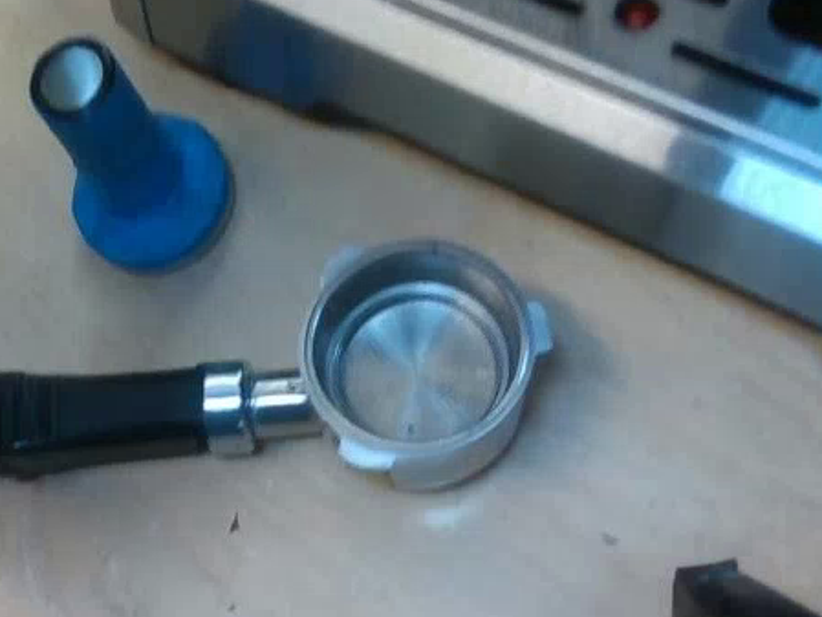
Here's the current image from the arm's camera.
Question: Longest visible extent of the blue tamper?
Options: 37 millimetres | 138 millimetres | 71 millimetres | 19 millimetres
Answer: 71 millimetres

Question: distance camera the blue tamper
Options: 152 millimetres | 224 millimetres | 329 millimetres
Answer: 329 millimetres

